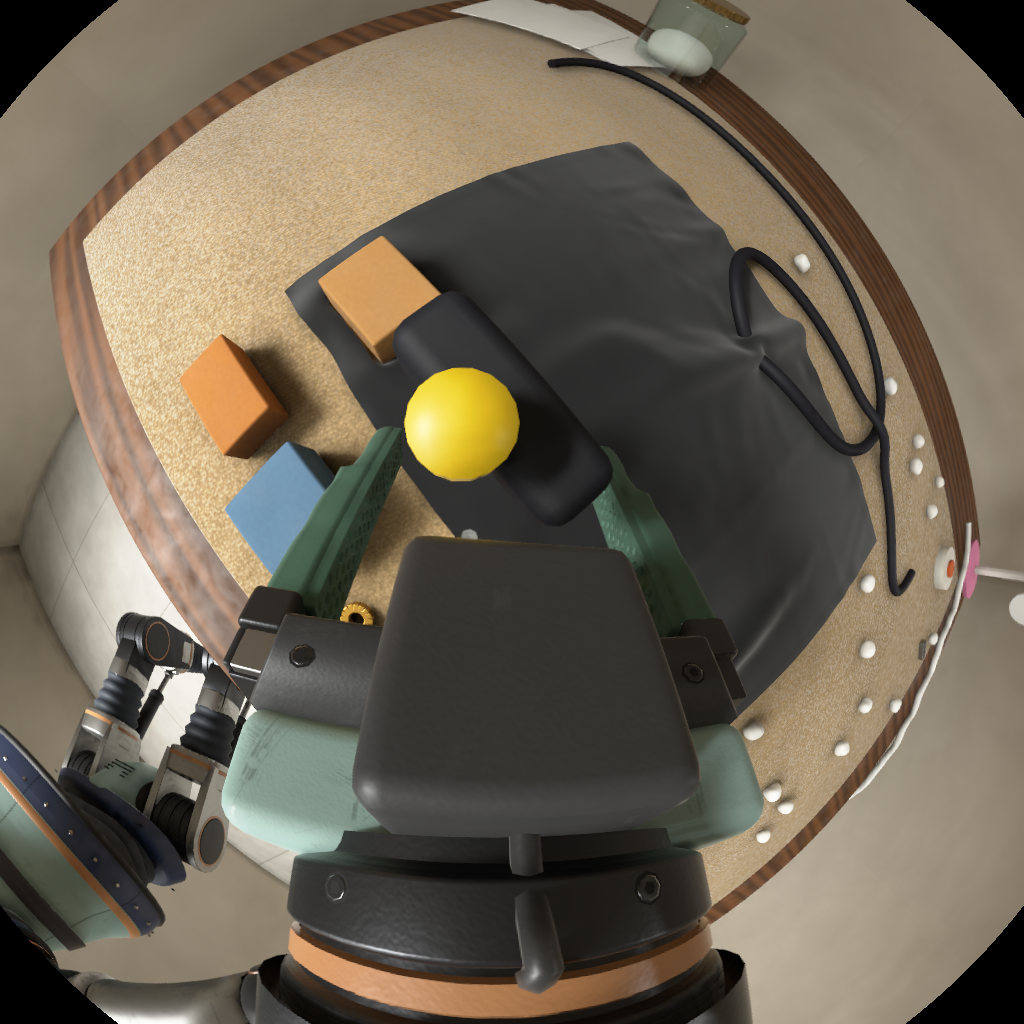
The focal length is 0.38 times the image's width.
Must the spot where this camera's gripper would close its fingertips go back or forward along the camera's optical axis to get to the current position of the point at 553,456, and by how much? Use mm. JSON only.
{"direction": "back", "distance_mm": 87}

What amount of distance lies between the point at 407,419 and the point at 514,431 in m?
0.019

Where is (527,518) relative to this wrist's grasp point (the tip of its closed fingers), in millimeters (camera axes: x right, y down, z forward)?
(21, 31, 172)

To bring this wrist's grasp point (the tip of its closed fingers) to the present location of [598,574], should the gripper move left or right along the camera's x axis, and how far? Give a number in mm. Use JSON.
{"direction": "right", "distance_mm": 18}

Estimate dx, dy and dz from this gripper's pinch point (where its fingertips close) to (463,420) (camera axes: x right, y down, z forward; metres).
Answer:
(-0.001, 0.011, -0.104)

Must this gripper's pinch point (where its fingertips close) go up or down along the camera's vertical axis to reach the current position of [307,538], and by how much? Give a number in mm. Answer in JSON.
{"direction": "down", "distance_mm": 33}

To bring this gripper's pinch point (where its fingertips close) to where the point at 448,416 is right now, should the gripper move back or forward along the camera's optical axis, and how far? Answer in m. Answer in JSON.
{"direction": "back", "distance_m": 0.104}

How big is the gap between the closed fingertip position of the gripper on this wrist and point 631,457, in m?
0.222

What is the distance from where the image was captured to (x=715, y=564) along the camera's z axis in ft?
1.222

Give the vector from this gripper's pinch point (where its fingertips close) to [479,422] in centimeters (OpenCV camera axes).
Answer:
(0.2, 1.1, -10.4)

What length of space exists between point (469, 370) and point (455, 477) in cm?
1.9

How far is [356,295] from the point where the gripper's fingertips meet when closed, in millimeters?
216

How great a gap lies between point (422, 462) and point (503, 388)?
0.019m

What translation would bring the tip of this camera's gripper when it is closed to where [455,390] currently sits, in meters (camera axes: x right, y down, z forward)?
(-0.002, 0.005, -0.104)

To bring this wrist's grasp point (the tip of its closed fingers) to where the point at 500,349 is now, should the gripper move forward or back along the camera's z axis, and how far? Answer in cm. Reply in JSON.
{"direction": "back", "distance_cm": 8.9}

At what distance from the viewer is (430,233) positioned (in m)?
0.318

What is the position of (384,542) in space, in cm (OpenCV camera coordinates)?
(-11.1, 2.7, 32.6)

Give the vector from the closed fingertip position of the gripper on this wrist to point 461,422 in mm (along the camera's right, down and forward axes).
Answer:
(-1, 11, -104)

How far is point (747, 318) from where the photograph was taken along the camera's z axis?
0.345m

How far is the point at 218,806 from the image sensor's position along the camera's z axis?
1.282 feet
